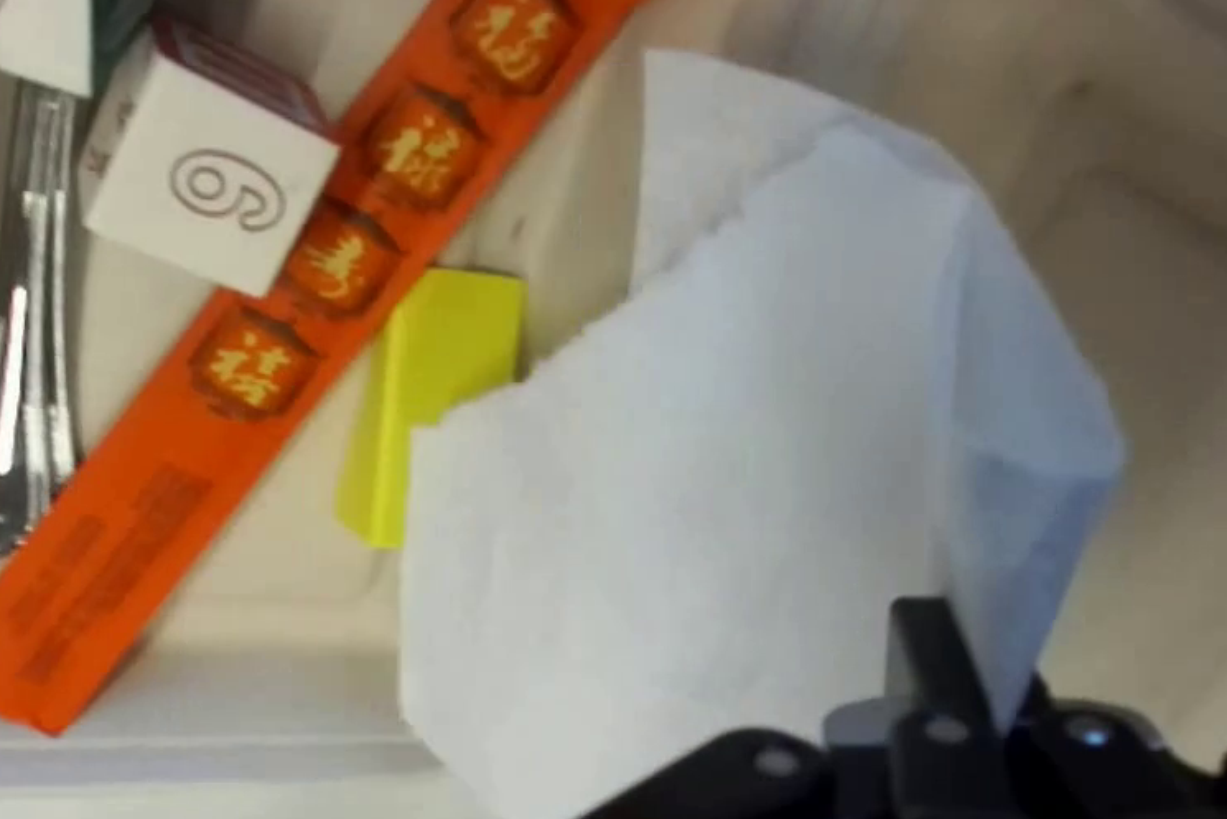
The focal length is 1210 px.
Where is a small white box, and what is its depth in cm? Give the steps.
Location: (211, 152)
Endpoints: (160, 257), (253, 57)
Size in pixels = sqrt((253 - 160)^2 + (257 - 57)^2) = 221 px
Real size: about 3.7 cm
Distance from the camera = focal length * real size / size in pixels = 1210 * 3.7 / 221 = 20.3 cm
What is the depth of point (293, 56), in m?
0.21
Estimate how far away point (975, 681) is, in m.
0.14
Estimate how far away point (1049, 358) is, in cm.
15.5
